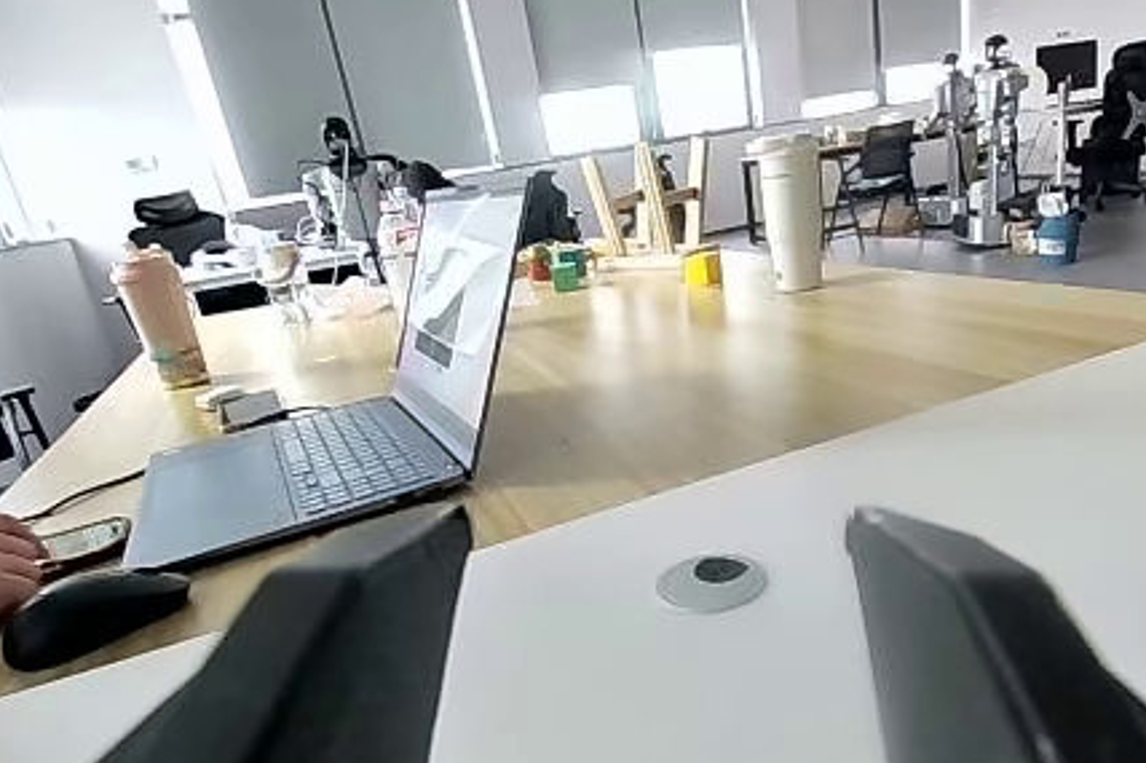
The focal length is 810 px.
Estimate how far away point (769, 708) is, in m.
0.314
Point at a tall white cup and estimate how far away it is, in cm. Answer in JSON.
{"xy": [788, 161], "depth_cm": 107.5}
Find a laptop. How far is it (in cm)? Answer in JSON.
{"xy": [306, 472], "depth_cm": 62.5}
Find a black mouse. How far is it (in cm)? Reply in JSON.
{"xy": [87, 611], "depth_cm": 44.9}
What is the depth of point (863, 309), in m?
0.882
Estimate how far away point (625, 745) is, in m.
0.308
